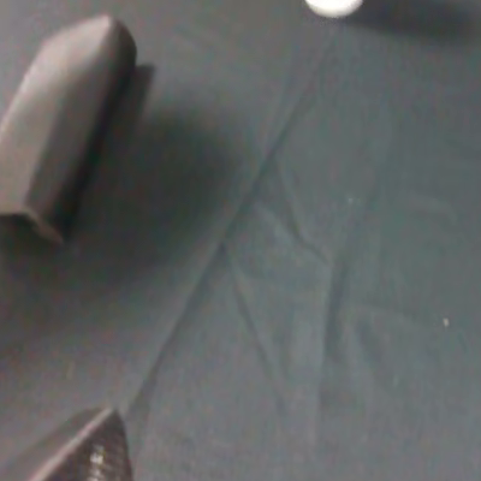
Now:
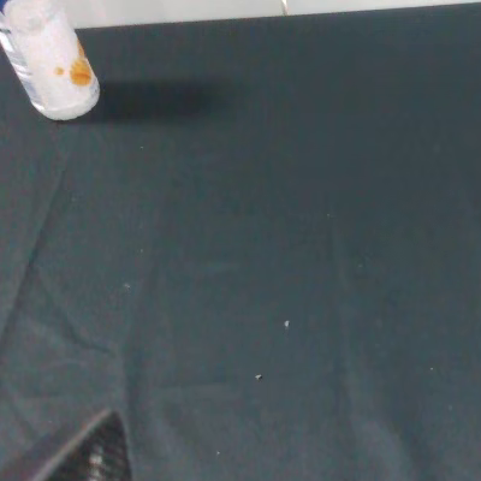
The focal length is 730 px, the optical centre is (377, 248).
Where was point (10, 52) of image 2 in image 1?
out of view
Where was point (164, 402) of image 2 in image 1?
[359, 318]
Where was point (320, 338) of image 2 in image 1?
out of view
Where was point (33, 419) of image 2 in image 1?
[247, 296]
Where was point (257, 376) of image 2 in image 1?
[446, 322]
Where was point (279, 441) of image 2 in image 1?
[453, 390]
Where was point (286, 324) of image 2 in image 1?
out of view
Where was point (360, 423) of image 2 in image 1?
out of view
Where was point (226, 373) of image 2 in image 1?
[419, 309]
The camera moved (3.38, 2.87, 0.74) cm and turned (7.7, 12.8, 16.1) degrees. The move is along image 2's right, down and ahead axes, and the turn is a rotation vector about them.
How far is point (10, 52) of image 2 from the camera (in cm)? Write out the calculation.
In image 1: out of view, so can't triangulate
Depth by eye ≈ 53.0 cm
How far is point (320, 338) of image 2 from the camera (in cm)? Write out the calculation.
In image 1: out of view, so can't triangulate
Depth by eye ≈ 44.3 cm
